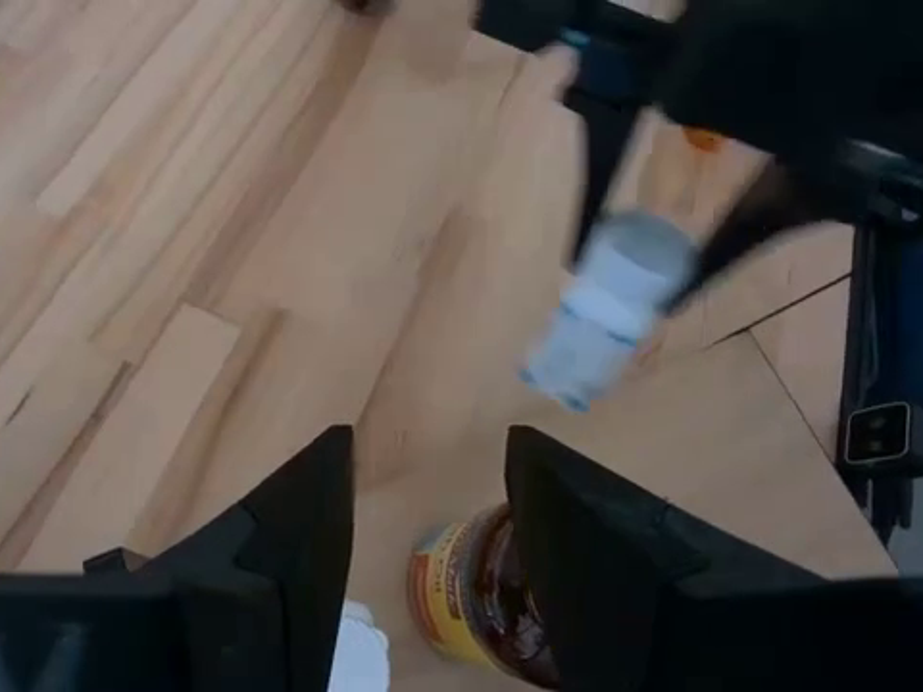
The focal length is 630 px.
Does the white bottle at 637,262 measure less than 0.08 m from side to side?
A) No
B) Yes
B) Yes
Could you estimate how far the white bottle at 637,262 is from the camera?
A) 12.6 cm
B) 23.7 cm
B) 23.7 cm
